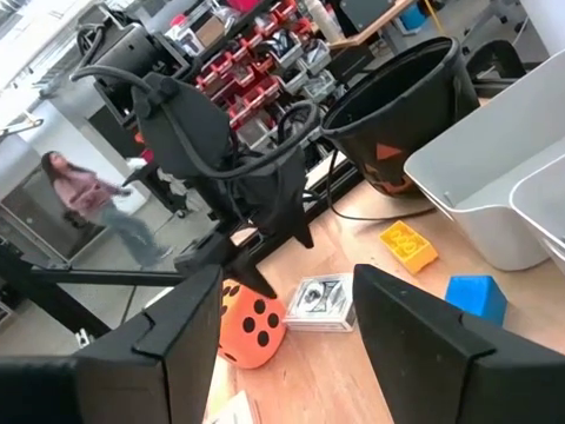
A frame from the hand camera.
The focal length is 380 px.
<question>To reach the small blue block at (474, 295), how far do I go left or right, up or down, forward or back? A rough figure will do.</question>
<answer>right 16 cm, then down 10 cm, then forward 15 cm</answer>
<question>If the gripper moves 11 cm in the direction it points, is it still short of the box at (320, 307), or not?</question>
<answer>yes</answer>
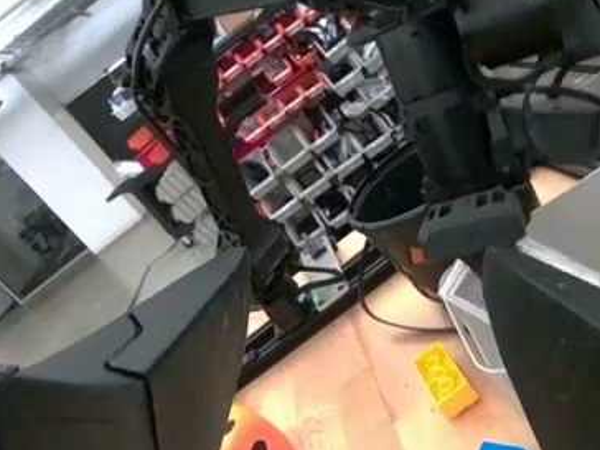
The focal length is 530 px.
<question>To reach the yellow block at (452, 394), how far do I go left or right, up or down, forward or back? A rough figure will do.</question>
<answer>right 10 cm, then down 26 cm, then forward 24 cm</answer>
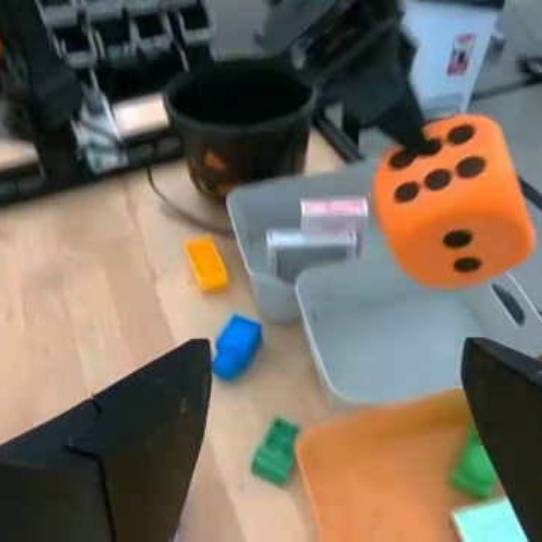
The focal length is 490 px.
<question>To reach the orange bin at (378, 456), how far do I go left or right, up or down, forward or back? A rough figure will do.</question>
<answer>right 7 cm, then down 24 cm, then forward 24 cm</answer>
